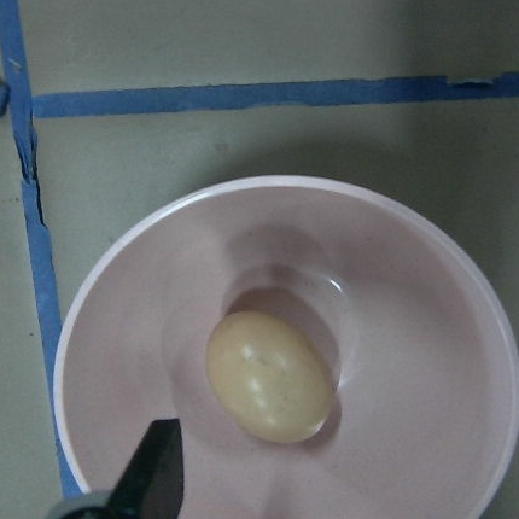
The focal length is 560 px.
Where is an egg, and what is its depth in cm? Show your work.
Location: (268, 374)
Endpoints: (217, 325), (319, 428)
Size in the image = √((319 - 217)² + (428 - 325)²) = 145 px
Actual size ≈ 5.7 cm
Depth = focal length · actual size / size in the image = 560 · 5.7 / 145 = 22.0 cm
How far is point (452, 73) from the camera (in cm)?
22.7
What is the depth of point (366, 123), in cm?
23.1
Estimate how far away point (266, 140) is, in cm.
23.2
